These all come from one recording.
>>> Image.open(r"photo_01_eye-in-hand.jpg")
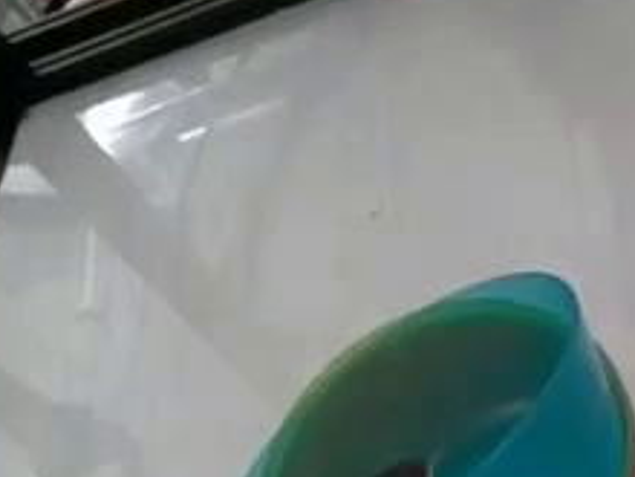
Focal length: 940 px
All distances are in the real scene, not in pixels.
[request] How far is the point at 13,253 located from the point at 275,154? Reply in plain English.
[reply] The Euclidean distance from the point at 13,253 to the point at 275,154 measures 6.3 inches.
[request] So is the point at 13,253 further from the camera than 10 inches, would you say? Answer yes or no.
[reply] Yes.
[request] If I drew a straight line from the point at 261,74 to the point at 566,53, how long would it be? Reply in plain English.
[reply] The real-world distance between the point at 261,74 and the point at 566,53 is approximately 7.5 inches.
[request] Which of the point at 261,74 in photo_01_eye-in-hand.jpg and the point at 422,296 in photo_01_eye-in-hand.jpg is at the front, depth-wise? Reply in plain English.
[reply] The point at 261,74 in photo_01_eye-in-hand.jpg and the point at 422,296 in photo_01_eye-in-hand.jpg differ in depth, and the closer of them is the point at 422,296 in photo_01_eye-in-hand.jpg.
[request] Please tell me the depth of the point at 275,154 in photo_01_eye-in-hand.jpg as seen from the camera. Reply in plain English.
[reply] The point at 275,154 in photo_01_eye-in-hand.jpg lies at roughly 20.2 inches from the camera.
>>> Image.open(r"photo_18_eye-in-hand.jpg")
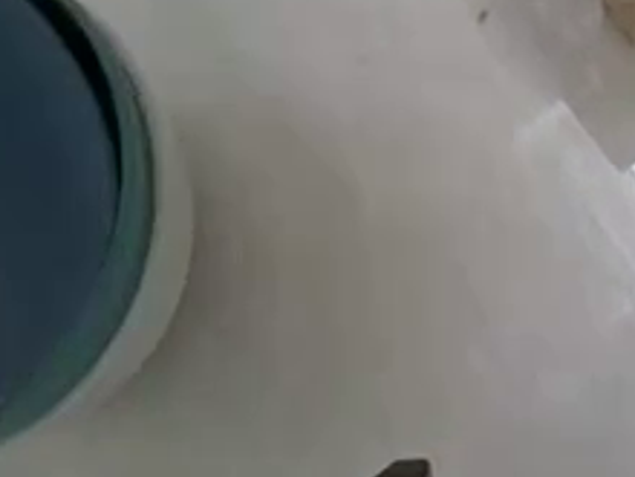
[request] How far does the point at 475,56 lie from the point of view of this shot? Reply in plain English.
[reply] The picture puts the point at 475,56 at a depth of 12.8 inches.
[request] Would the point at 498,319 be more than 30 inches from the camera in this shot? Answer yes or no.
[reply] No.
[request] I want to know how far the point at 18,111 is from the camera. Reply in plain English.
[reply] The point at 18,111 lies at roughly 9.3 inches from the camera.
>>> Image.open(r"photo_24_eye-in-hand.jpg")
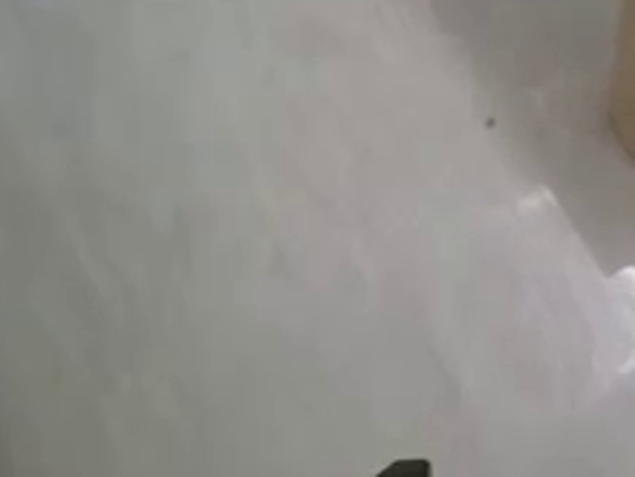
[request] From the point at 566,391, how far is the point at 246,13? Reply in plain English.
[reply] The segment joining the point at 566,391 and the point at 246,13 has a length of 7.5 inches.
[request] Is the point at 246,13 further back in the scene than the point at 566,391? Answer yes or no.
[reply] Yes.
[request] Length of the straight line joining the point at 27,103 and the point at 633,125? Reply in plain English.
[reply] The distance from the point at 27,103 to the point at 633,125 is 9.0 inches.
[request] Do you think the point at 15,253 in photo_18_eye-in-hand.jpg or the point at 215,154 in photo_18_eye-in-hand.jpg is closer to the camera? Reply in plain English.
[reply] For the point at 15,253 in photo_18_eye-in-hand.jpg versus the point at 215,154 in photo_18_eye-in-hand.jpg, closer to the camera is the point at 15,253 in photo_18_eye-in-hand.jpg.
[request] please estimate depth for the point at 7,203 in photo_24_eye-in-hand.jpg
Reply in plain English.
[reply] The scene depth at the point at 7,203 in photo_24_eye-in-hand.jpg is 14.9 inches.
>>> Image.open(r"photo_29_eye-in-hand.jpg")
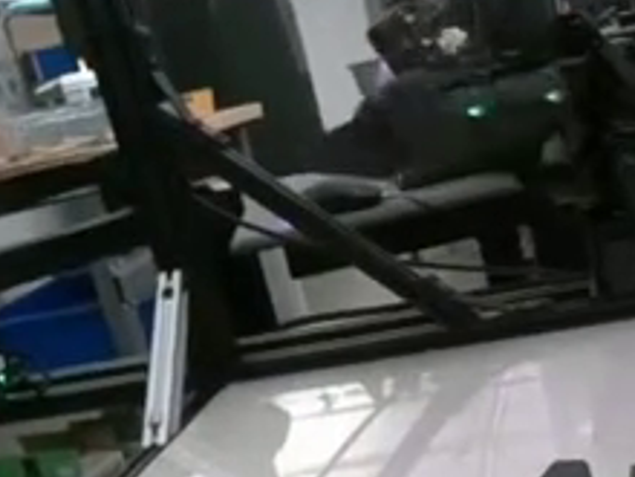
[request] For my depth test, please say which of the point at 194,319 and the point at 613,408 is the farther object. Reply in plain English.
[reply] Between the point at 194,319 and the point at 613,408, the one lying at greater depth is the point at 194,319.
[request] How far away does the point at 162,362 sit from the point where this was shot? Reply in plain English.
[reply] Seen from the camera, the point at 162,362 lies at a depth of 30.4 inches.
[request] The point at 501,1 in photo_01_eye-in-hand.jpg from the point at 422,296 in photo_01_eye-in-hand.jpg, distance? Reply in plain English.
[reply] The distance from the point at 501,1 in photo_01_eye-in-hand.jpg to the point at 422,296 in photo_01_eye-in-hand.jpg is 8.0 inches.
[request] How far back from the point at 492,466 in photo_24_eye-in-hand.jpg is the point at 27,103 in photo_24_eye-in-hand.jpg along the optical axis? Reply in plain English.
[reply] The distance from the camera to the point at 27,103 in photo_24_eye-in-hand.jpg minus the distance to the point at 492,466 in photo_24_eye-in-hand.jpg comes out to 3.7 inches.
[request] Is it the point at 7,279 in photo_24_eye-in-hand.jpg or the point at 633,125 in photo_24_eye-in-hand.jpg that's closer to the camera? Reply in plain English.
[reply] Between the point at 633,125 in photo_24_eye-in-hand.jpg and the point at 7,279 in photo_24_eye-in-hand.jpg, the nearer to the camera turns out to be the point at 633,125 in photo_24_eye-in-hand.jpg.
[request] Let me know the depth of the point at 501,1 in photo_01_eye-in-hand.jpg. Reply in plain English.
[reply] From where the picture was taken, the point at 501,1 in photo_01_eye-in-hand.jpg is about 20.3 inches away.
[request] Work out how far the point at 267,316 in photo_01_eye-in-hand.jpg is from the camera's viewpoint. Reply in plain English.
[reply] From where the picture was taken, the point at 267,316 in photo_01_eye-in-hand.jpg is about 17.0 inches away.
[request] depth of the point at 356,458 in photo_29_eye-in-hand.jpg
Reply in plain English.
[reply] The point at 356,458 in photo_29_eye-in-hand.jpg appears at a camera distance of 23.8 inches.
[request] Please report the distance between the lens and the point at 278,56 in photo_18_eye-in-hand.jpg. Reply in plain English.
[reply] The scene depth at the point at 278,56 in photo_18_eye-in-hand.jpg is 13.6 inches.
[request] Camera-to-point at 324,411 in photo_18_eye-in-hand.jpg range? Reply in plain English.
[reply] The point at 324,411 in photo_18_eye-in-hand.jpg has a depth from the camera of 12.4 inches.
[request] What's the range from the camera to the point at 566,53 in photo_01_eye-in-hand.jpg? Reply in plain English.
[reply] The point at 566,53 in photo_01_eye-in-hand.jpg is at a depth of 18.1 inches.
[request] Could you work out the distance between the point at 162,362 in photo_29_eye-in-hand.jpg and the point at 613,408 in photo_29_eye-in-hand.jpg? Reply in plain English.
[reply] Measured in 3D, the distance from the point at 162,362 in photo_29_eye-in-hand.jpg to the point at 613,408 in photo_29_eye-in-hand.jpg is 14.5 inches.
